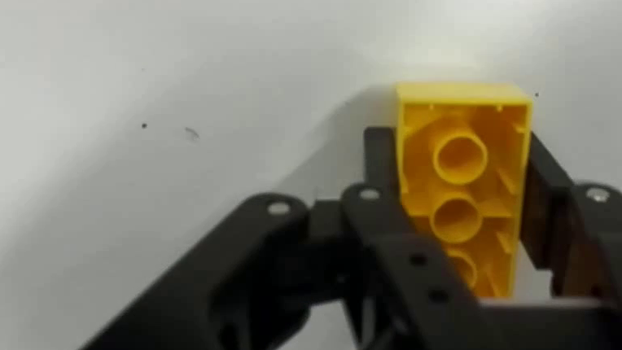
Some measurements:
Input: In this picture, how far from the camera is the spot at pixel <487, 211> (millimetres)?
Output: 154 millimetres
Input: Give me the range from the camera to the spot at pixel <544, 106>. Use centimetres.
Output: 16.8 centimetres
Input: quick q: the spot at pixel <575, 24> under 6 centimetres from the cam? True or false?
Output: false
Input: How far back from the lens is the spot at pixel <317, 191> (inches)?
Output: 7.1 inches
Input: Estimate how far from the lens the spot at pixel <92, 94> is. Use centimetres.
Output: 17.2 centimetres
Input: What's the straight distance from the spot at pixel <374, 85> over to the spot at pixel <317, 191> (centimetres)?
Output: 3.6 centimetres
